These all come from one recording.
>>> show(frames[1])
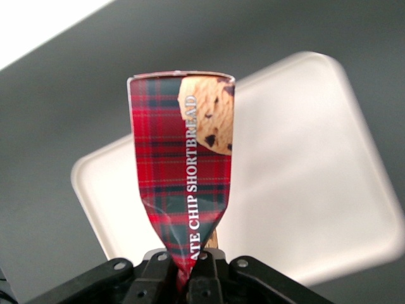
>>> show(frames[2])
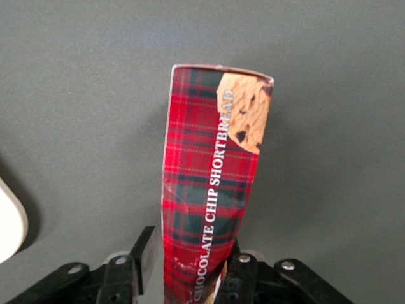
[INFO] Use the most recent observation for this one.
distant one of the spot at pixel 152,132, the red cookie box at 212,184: the spot at pixel 152,132
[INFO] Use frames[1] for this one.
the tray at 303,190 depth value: 0.332 m
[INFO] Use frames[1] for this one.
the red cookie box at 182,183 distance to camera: 0.104 m
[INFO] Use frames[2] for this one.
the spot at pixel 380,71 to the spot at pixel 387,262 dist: 0.176 m
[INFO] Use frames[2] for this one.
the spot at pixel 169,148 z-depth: 0.106 m
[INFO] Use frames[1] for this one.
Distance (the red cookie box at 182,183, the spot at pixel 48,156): 0.358 m
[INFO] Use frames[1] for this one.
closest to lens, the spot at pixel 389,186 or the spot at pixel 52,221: the spot at pixel 389,186
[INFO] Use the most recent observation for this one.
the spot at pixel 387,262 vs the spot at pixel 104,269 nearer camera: the spot at pixel 104,269
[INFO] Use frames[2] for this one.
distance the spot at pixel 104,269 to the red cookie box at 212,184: 0.067 m
